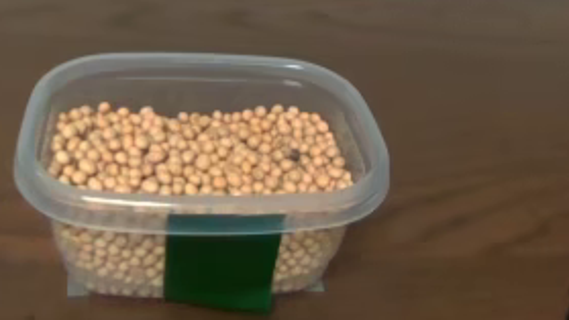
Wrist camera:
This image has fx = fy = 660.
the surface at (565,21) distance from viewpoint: 0.611 m.
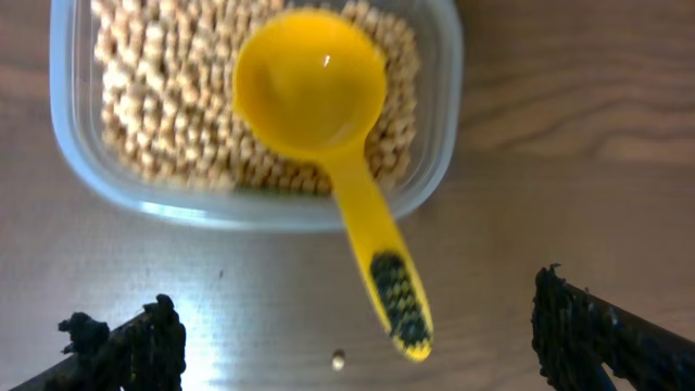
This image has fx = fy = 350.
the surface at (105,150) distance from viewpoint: 0.138 m.
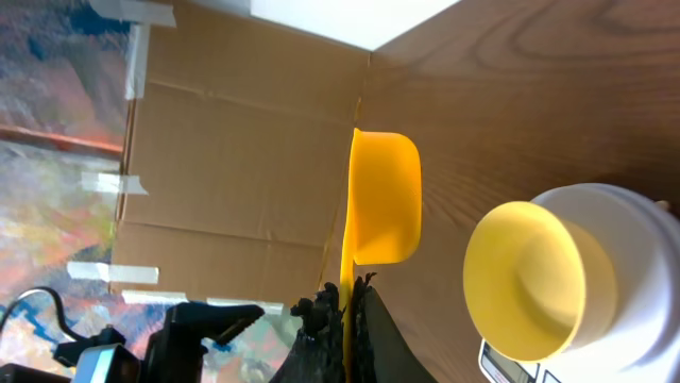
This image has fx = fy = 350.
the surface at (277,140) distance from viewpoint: 0.990 m.
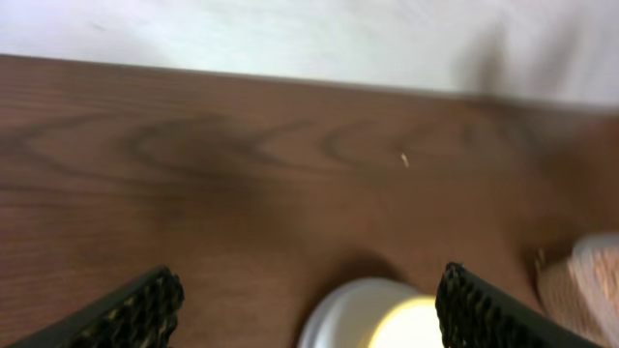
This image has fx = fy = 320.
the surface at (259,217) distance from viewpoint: 0.301 m.
